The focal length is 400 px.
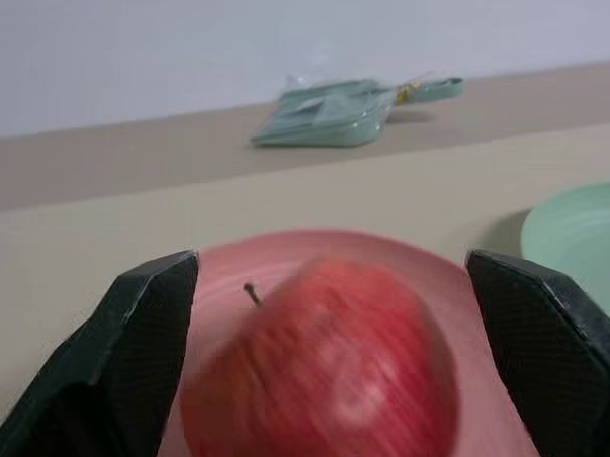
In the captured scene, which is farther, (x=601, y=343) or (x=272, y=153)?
(x=272, y=153)

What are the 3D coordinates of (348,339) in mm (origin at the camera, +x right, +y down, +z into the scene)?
(11, 28, 99)

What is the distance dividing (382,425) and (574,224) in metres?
0.231

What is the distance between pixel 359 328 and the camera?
103 millimetres

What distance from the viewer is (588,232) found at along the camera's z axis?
249 millimetres

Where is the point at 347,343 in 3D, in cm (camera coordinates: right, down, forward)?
(1.0, 2.8, 9.8)

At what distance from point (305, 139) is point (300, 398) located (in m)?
0.338

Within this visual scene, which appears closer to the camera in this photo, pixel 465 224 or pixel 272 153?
pixel 465 224

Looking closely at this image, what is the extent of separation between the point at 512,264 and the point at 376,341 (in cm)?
3.7

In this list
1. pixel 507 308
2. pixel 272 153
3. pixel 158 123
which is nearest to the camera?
pixel 507 308

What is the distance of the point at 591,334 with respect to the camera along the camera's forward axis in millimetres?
62

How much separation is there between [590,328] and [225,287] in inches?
7.05

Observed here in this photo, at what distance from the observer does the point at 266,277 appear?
22.5cm

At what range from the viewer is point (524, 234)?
239 mm

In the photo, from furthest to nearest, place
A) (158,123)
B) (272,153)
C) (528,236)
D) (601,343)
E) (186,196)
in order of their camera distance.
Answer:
(158,123)
(272,153)
(186,196)
(528,236)
(601,343)

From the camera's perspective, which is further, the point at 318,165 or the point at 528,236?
the point at 318,165

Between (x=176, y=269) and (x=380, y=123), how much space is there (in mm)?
362

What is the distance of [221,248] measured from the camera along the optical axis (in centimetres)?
23.0

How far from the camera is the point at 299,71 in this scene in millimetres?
514

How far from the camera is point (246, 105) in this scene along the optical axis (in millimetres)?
521

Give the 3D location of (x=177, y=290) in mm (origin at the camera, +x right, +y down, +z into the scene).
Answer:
(-27, 13, 85)

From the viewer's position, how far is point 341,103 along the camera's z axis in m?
0.444

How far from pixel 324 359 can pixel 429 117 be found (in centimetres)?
41.8
